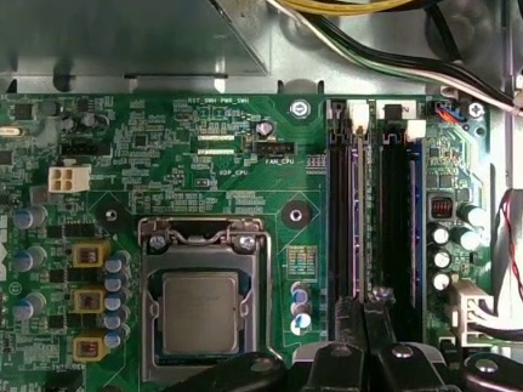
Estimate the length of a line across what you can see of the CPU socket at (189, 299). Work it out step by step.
Real size ≈ 4.7 cm
Opposite edges: (143, 301), (263, 298)
Size in the image = √((263 − 143)² + (301 − 298)²) = 120 px
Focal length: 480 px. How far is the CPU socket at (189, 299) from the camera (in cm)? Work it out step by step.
Depth = focal length × real size / size in the image = 480 × 4.7 / 120 = 18.8 cm
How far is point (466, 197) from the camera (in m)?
0.197
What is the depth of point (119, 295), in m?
0.190
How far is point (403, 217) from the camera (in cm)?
18.5
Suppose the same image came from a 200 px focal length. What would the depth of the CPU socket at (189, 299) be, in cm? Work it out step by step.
Depth = focal length × real size / size in the image = 200 × 4.7 / 120 = 7.8 cm
